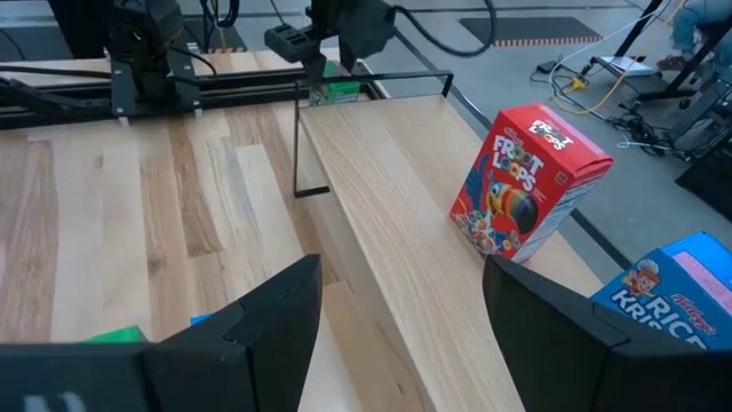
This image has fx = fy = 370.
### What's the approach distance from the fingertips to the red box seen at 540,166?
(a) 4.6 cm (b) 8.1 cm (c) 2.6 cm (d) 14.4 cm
(d)

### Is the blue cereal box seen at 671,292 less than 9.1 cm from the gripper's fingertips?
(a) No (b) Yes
(a)

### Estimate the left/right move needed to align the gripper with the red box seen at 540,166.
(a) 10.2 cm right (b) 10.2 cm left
(a)

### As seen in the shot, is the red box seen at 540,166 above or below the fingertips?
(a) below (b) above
(b)

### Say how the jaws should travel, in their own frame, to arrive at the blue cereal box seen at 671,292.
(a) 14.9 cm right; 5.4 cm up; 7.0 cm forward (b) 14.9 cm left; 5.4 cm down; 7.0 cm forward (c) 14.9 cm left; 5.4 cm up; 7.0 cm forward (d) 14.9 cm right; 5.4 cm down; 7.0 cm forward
(d)

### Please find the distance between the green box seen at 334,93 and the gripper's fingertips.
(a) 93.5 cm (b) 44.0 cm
(b)

